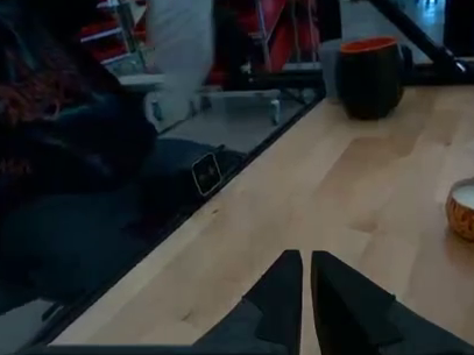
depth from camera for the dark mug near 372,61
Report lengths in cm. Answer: 56.7 cm
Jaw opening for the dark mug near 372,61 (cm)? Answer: 10.1 cm
